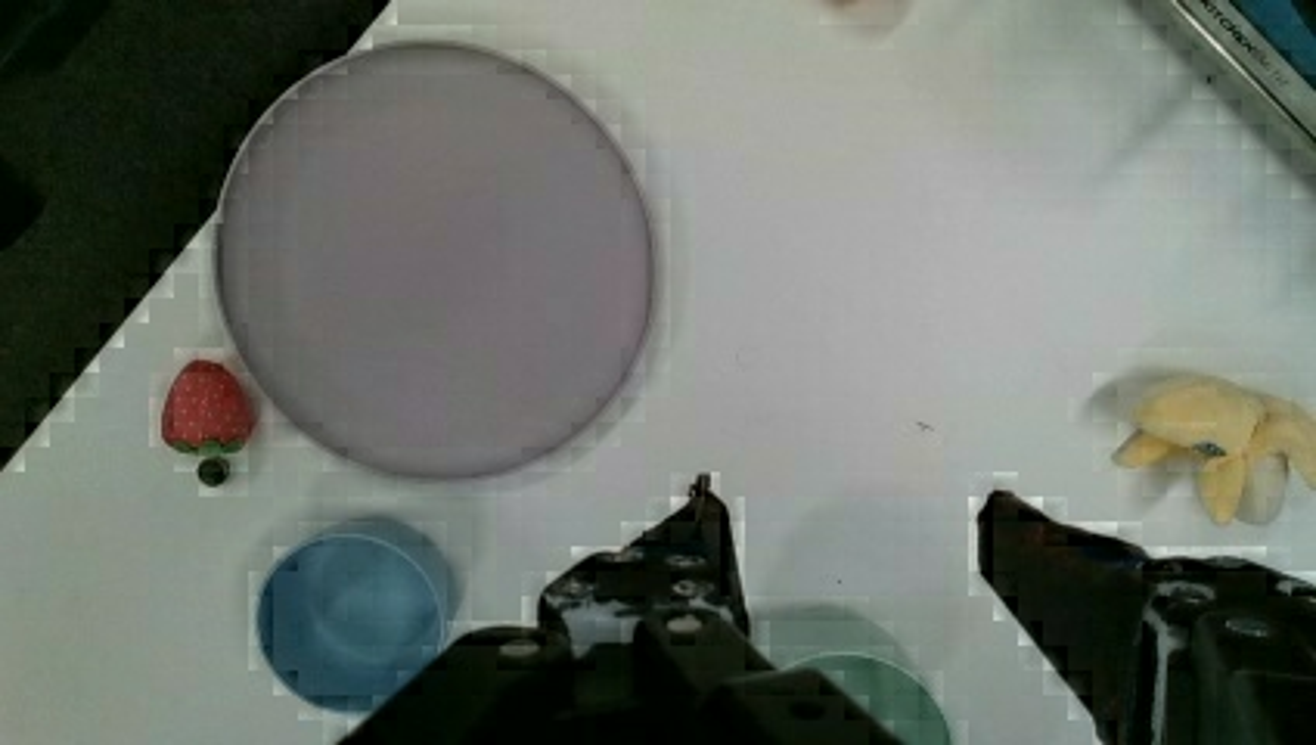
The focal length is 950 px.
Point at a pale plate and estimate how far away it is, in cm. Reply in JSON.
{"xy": [436, 256], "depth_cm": 49.5}
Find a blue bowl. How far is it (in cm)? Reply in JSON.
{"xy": [346, 613], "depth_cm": 49.7}
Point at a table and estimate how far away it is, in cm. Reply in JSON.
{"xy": [870, 249], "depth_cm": 51.0}
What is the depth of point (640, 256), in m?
0.50
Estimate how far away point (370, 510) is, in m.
0.50
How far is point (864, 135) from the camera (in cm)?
51.3
